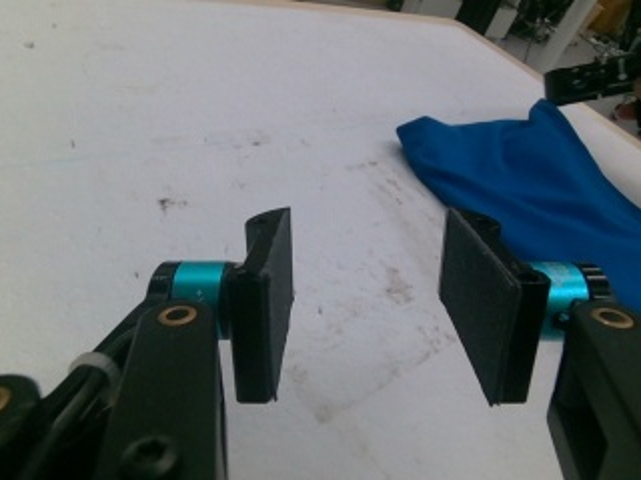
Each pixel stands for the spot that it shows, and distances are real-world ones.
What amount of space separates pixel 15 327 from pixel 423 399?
14.7cm

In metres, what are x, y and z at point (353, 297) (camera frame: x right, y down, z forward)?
(0.015, 0.026, 0.196)

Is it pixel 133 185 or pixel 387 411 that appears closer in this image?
pixel 387 411

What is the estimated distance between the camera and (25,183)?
187 millimetres

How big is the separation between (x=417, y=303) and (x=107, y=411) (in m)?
0.161

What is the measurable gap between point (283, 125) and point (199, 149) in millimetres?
69

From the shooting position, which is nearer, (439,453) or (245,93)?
(439,453)

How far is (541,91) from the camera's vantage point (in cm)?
54.6

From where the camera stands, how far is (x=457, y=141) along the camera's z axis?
1.018ft

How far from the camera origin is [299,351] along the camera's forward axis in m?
0.168

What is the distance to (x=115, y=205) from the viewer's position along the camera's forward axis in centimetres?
19.4

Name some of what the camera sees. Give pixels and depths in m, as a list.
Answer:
- cloth (557, 201): 0.297 m

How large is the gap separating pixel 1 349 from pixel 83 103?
15.4 centimetres

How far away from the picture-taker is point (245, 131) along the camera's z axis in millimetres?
269

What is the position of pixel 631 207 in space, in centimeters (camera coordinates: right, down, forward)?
(24.0, -2.6, 32.7)

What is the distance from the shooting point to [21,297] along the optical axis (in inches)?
5.92

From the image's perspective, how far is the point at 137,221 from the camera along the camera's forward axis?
7.50 inches

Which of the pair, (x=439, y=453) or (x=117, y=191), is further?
(x=117, y=191)
